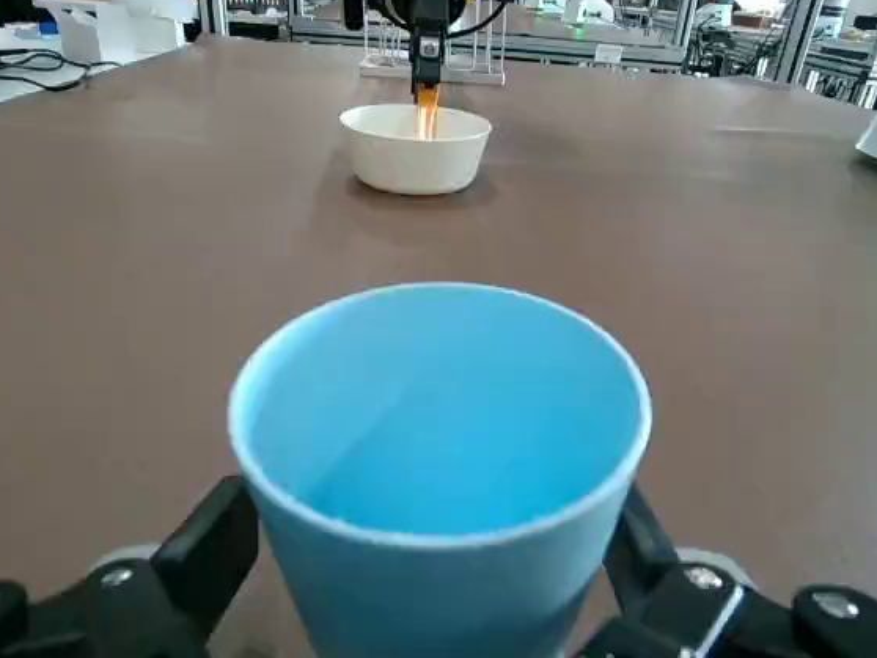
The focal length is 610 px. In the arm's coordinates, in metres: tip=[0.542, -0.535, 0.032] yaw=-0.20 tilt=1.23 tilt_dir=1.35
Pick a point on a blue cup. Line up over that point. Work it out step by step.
Blue cup: pixel (440, 487)
Spot straight below the gripper: (434, 487)
Offset right in the picture ≈ 0.002 m
Offset up in the picture ≈ -0.001 m
Picture right, in the arm's axes = (cos(yaw), sin(yaw)) = (cos(-0.20), sin(-0.20)) = (0.980, -0.199)
Picture up, in the arm's axes = (-sin(yaw), cos(yaw)) = (0.199, 0.980)
Move = offset right × picture right + offset up × picture up = 0.002 × (0.980, -0.199) + (-0.001) × (0.199, 0.980) = (0.002, -0.001) m
New position = tip + move = (0.542, -0.535) + (0.002, -0.001) = (0.544, -0.536) m
Length of the move = √(0.002² + (-0.001)²) = 0.002 m
Lined up already (within 0.02 m)? 0.002 < 0.02, so yes
